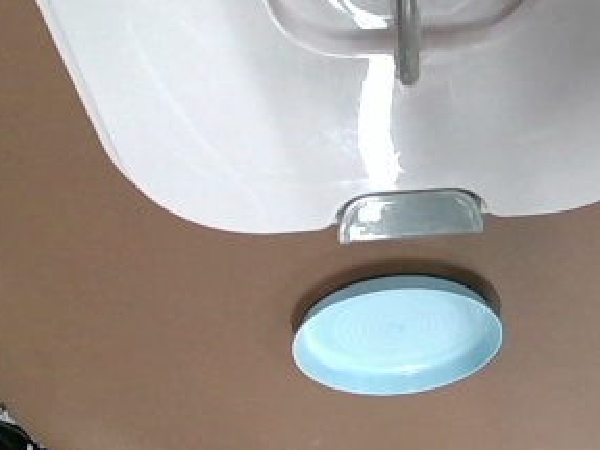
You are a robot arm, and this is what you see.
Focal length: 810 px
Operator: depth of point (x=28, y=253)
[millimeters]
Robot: 615 mm
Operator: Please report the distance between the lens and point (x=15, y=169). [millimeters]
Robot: 547 mm
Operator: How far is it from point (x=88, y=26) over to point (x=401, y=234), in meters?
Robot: 0.150 m
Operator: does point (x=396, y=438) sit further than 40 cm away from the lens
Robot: yes
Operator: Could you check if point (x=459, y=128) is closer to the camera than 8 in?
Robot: no
